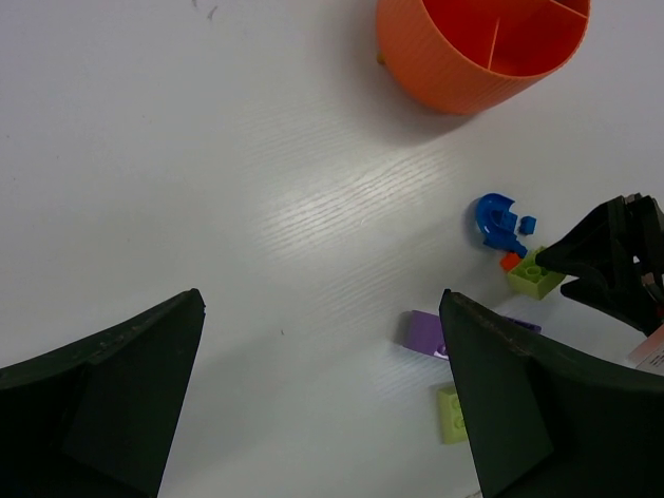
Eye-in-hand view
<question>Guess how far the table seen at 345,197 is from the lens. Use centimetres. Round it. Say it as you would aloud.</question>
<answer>Thirty-five centimetres.</answer>
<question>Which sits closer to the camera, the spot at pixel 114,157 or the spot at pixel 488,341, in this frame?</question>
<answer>The spot at pixel 488,341.</answer>
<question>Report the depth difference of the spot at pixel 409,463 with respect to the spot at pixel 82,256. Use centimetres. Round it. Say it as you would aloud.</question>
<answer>Five centimetres.</answer>
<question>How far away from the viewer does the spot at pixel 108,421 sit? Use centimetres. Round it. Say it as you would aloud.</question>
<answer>Nine centimetres.</answer>
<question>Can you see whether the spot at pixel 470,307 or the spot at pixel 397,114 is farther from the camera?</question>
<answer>The spot at pixel 397,114.</answer>
